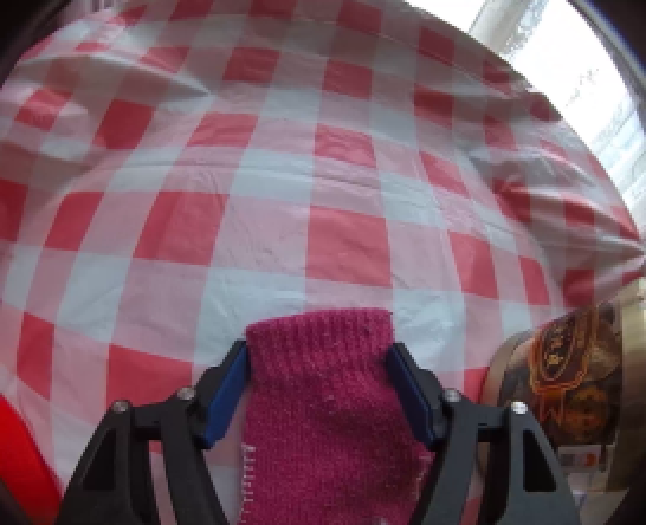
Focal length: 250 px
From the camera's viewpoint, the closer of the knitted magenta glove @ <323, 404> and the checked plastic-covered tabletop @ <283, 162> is the knitted magenta glove.
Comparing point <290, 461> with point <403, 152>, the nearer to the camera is point <290, 461>.
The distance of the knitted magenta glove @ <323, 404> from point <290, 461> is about 34 millimeters.
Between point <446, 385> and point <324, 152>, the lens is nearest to point <446, 385>.
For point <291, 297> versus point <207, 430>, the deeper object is point <291, 297>.
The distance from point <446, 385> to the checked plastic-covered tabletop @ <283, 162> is 198 millimeters.
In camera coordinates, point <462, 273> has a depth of 171 millimeters.
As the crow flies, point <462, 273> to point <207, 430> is 190 millimeters.
